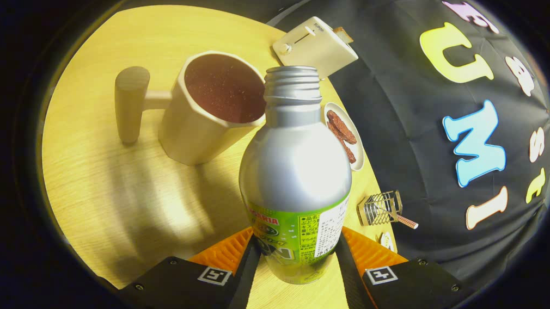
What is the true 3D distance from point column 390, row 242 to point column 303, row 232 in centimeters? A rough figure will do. 56 cm
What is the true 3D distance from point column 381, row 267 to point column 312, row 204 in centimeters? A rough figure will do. 6 cm
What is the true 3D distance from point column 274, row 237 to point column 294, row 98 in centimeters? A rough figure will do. 8 cm
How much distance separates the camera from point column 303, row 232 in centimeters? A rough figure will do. 8 cm
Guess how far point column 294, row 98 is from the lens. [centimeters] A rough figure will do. 8 cm
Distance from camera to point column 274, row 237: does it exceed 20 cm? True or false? false
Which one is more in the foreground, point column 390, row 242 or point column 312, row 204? point column 312, row 204
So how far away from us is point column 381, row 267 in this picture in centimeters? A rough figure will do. 6 cm
